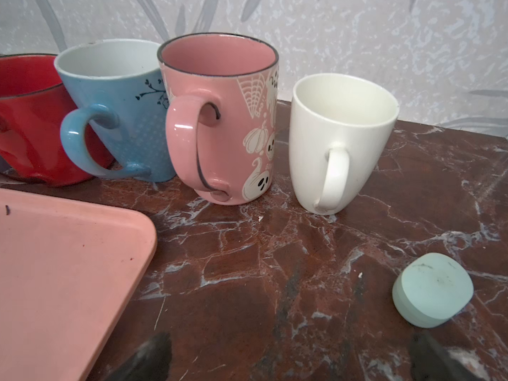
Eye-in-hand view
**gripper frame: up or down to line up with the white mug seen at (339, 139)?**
In the gripper's frame, the vertical direction toward the white mug seen at (339, 139) is up.

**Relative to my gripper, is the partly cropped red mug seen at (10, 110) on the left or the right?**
For the partly cropped red mug seen at (10, 110), it's left.

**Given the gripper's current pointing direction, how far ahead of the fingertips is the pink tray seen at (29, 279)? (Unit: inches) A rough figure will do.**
Around 3 inches to go.

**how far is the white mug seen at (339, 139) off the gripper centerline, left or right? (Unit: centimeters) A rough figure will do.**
For the white mug seen at (339, 139): 4 centimeters right.

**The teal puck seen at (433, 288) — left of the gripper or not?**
no

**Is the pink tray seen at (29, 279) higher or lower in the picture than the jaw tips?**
The pink tray seen at (29, 279) is higher in the picture.

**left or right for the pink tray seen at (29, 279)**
For the pink tray seen at (29, 279), it's left.

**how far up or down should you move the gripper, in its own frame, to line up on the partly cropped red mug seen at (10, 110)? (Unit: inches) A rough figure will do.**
The gripper's vertical error to the partly cropped red mug seen at (10, 110), expressed in its own frame, is 3 inches up.

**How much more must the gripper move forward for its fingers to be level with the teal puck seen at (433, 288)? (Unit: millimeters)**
That'd be 65 millimeters.

